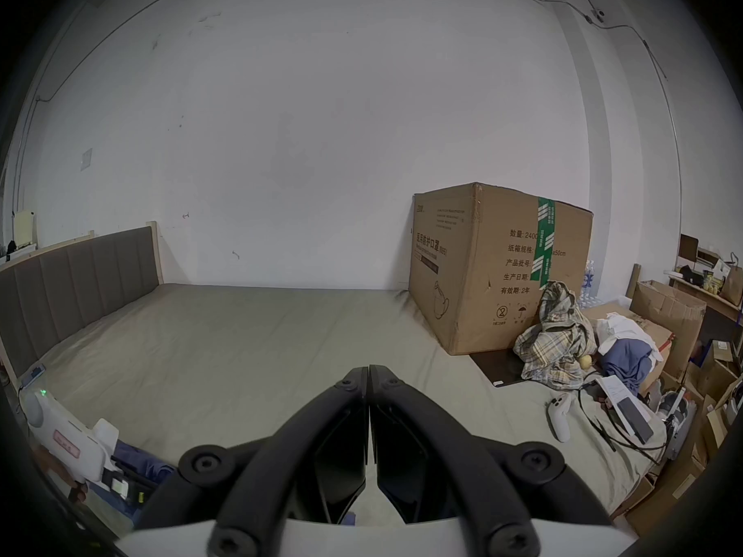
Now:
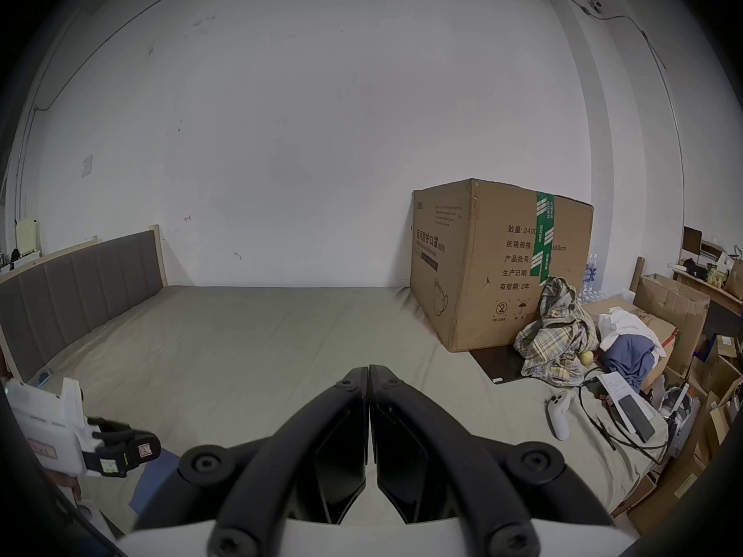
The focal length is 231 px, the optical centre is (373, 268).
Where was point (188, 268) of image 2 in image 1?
[185, 266]
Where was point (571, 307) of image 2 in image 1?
[570, 311]
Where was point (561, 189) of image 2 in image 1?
[561, 195]
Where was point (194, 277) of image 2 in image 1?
[191, 275]
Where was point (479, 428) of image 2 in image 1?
[479, 429]
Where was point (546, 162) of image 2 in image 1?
[545, 168]
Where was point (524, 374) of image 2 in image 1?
[524, 377]
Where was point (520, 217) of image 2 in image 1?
[522, 222]
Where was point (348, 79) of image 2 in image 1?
[353, 81]
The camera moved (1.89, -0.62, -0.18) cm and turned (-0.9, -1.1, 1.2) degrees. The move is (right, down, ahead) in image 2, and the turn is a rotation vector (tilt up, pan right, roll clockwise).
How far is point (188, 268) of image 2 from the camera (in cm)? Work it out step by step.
Same point in image 1: (185, 266)
Lens distortion: too large to triangulate
Depth by eye ≈ 111.1 cm
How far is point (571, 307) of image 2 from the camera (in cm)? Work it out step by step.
Same point in image 1: (570, 311)
Lens distortion: too large to triangulate
Depth by eye ≈ 50.9 cm
